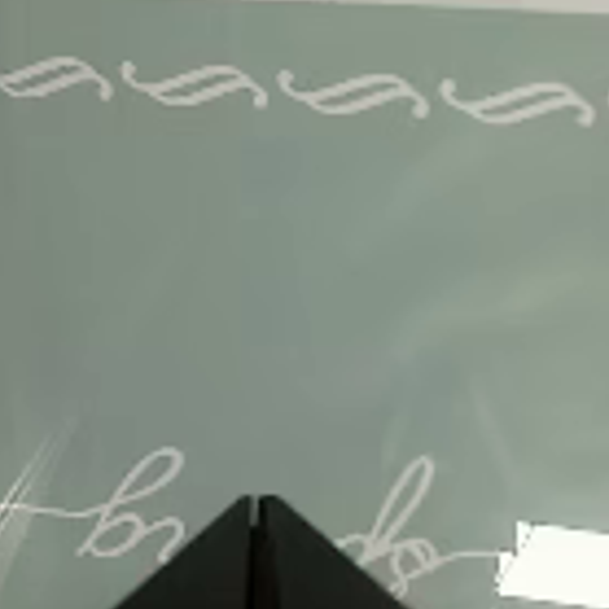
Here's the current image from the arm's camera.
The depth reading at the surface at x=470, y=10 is 23.6 cm.
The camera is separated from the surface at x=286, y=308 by 26.7 cm.
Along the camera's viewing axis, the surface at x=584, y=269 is 25.7 cm out.
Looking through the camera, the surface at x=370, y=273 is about 26.2 cm away.
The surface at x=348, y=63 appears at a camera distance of 24.3 cm.
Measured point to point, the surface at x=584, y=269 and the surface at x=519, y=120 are 4.2 cm apart.
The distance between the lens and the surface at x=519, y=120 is 24.5 cm.
